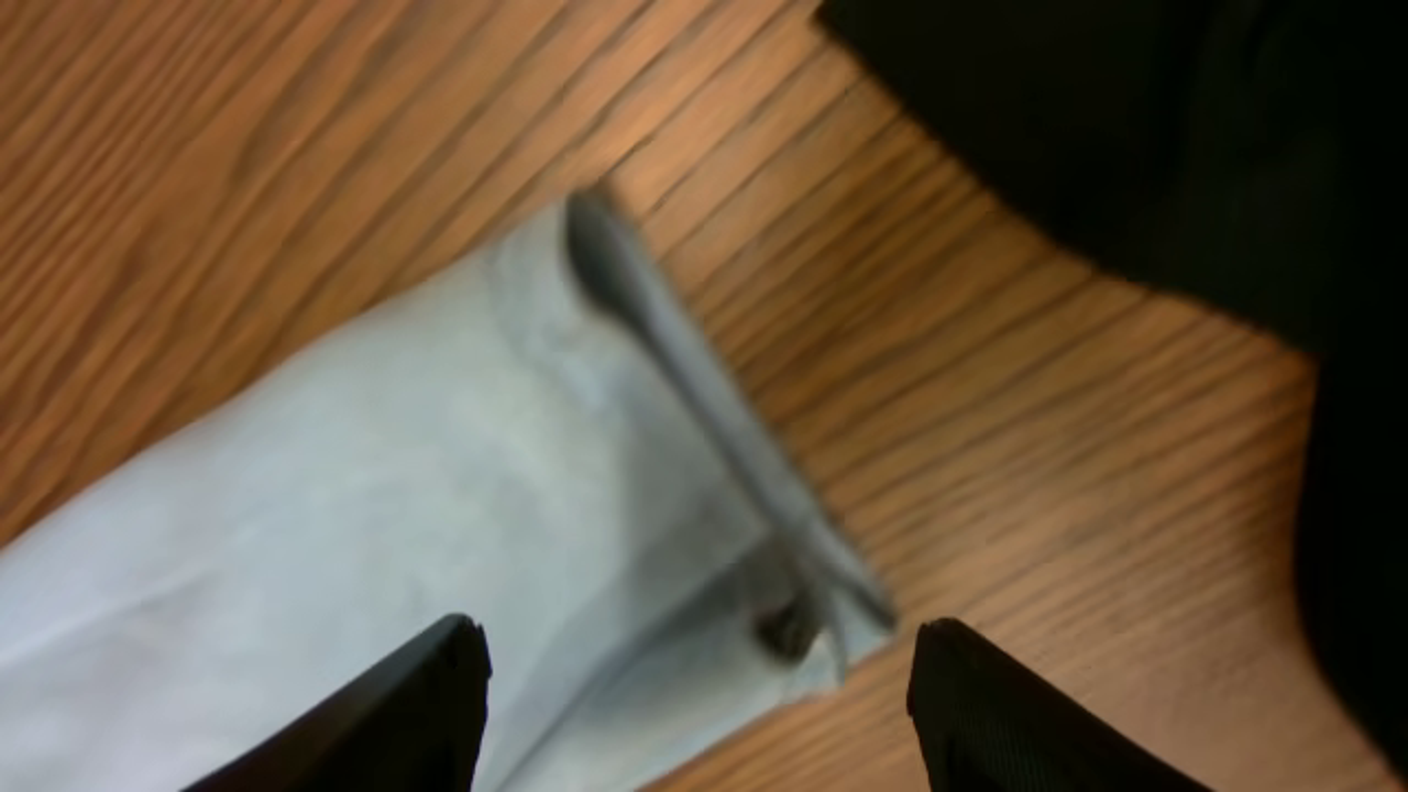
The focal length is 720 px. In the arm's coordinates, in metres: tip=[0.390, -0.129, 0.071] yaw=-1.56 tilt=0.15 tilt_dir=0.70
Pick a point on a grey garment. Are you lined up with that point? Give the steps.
Grey garment: pixel (507, 463)
Going straight down, the gripper lands at: (729, 442)
Error right in the picture: about -0.053 m
Error up in the picture: about -0.006 m
Picture right, in the arm's axes = (cos(yaw), sin(yaw)) = (cos(-1.56), sin(-1.56)) = (0.011, -1.000)
Picture up, in the arm's axes = (-sin(yaw), cos(yaw)) = (1.000, 0.011)
Move = error right * picture right + error up * picture up = -0.053 * (0.011, -1.000) + (-0.006) * (1.000, 0.011) = (-0.007, 0.053) m
Target = tip + move = (0.390, -0.129) + (-0.007, 0.053) = (0.383, -0.076) m
Length of the move = sqrt((-0.007)^2 + 0.053^2) = 0.053 m
Lined up (within 0.02 m)? 0.053 >= 0.02, so no
